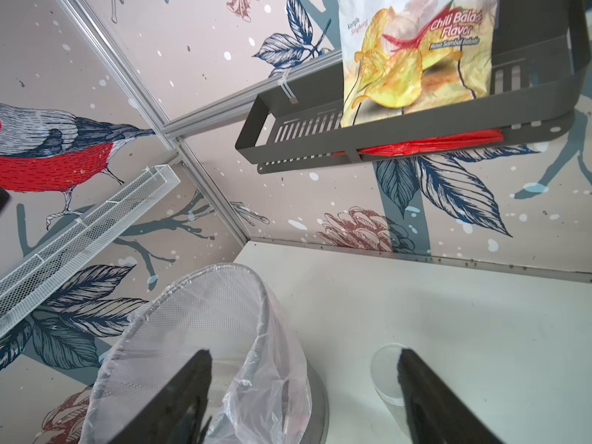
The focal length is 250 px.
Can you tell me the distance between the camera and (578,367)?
13.16 inches

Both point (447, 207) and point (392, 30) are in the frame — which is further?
point (447, 207)

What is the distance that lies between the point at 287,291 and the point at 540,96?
1.905 ft

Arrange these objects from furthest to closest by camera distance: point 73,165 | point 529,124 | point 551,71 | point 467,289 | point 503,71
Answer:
point 73,165
point 467,289
point 503,71
point 551,71
point 529,124

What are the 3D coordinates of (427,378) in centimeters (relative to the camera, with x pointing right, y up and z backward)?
(4.0, -4.5, -7.5)

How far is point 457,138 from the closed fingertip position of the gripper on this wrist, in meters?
0.256

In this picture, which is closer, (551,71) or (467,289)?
(551,71)

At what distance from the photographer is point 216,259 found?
891 millimetres

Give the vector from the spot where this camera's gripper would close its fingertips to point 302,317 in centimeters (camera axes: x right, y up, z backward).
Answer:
(1.2, -15.9, -48.9)

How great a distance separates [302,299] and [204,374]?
0.545 metres

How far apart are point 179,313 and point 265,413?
9.24 inches

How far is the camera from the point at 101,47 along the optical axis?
1.973 feet

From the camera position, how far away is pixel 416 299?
0.497 metres

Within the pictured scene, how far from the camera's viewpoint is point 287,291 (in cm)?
66.5

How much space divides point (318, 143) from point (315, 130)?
0.096 m

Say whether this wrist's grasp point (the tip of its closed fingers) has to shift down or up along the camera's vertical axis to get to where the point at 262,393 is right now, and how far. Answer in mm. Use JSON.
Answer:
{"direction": "down", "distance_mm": 97}

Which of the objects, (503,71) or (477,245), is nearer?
(503,71)

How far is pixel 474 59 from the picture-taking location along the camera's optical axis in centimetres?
22.6

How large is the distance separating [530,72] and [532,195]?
0.233 metres

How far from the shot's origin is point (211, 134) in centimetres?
67.9

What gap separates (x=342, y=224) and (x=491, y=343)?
376mm

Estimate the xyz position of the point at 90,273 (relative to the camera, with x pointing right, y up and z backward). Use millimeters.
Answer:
(-501, -117, -622)

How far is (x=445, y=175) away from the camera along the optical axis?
0.448 metres

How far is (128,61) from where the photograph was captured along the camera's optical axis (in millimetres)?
629

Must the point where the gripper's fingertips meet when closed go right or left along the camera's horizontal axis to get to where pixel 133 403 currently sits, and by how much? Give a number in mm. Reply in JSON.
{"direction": "left", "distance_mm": 193}

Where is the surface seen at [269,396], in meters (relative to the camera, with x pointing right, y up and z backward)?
(-0.024, -0.151, -0.233)

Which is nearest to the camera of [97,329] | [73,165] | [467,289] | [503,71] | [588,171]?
[503,71]
